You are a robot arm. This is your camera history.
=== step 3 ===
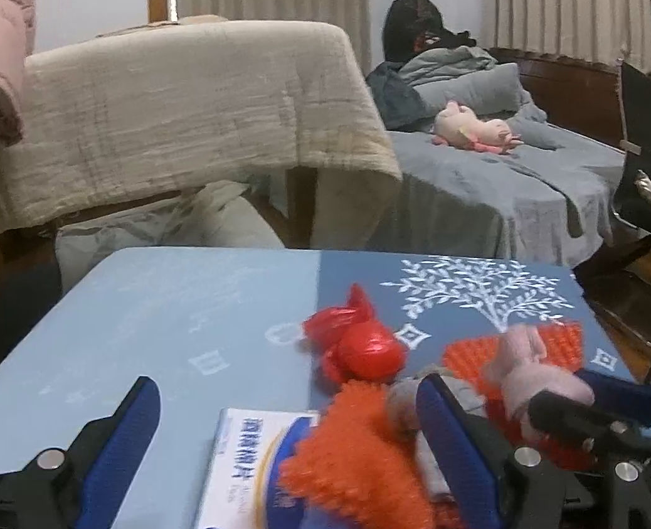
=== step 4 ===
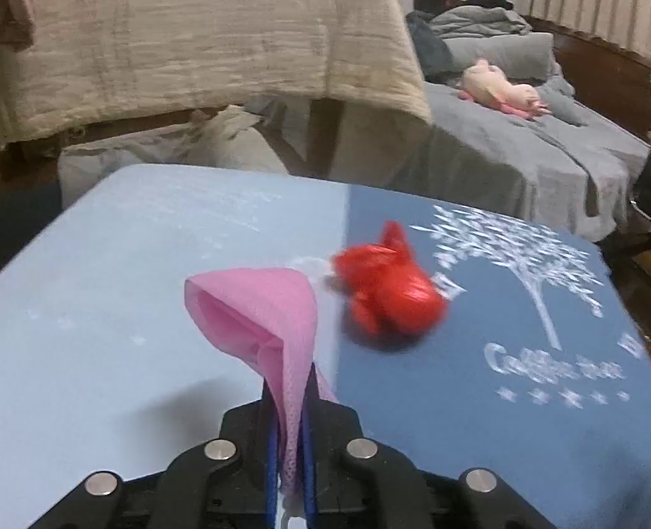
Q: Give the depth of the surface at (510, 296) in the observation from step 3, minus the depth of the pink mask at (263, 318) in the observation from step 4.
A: 10.4in.
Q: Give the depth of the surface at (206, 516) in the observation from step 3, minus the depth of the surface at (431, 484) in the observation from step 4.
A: 2.8in.
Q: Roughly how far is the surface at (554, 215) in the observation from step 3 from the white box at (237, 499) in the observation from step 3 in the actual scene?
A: ~41.4in.
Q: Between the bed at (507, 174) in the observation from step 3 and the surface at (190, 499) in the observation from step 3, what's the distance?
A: ~40.4in.
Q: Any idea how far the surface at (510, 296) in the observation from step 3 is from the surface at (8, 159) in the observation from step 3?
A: ~28.0in.
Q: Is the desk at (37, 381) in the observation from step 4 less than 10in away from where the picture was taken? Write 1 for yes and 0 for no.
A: 1
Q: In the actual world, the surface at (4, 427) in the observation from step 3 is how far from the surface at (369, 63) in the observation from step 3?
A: ~121.8in.
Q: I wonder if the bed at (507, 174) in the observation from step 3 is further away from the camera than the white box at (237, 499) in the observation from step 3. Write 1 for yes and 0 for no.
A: 1
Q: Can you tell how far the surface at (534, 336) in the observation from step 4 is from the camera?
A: ~10.1in.
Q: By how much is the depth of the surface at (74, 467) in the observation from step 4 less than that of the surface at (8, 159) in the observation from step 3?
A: 11.3in.
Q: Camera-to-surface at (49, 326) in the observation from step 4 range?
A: ~8.2in.
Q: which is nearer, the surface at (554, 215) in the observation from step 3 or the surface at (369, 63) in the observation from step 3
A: The surface at (554, 215) in the observation from step 3.
